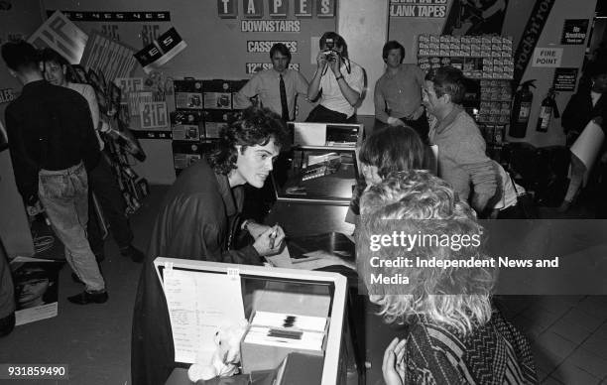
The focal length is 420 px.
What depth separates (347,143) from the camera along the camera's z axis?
3689 mm

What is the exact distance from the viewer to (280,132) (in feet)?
6.42

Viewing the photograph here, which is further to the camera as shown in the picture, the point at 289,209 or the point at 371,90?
the point at 371,90

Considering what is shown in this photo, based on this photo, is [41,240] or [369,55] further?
[369,55]

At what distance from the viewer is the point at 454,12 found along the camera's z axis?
196 inches

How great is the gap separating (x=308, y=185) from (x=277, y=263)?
1.19 metres

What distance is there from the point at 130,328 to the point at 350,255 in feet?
6.02

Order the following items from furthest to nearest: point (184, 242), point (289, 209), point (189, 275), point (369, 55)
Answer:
point (369, 55)
point (289, 209)
point (184, 242)
point (189, 275)

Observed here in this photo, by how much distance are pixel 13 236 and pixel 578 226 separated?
5.60 metres

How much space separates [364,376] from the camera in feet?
4.63

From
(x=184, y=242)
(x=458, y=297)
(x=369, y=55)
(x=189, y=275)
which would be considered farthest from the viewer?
(x=369, y=55)

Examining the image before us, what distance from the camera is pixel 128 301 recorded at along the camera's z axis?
335 cm

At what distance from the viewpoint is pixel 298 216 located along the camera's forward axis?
2.69 metres

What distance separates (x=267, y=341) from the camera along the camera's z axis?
1.14 meters

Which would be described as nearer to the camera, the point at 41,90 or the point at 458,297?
the point at 458,297

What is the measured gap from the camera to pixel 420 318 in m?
1.08

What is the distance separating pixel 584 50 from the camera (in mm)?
5129

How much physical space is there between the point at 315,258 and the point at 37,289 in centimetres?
268

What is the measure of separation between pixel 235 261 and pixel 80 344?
1863mm

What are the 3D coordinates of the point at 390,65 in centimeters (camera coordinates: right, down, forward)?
(95, -139, 464)

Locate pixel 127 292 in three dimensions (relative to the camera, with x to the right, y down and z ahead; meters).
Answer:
(-1.44, 0.82, 3.46)

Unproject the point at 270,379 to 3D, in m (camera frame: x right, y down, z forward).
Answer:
(-0.09, 0.50, 1.14)

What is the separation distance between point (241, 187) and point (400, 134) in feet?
2.69
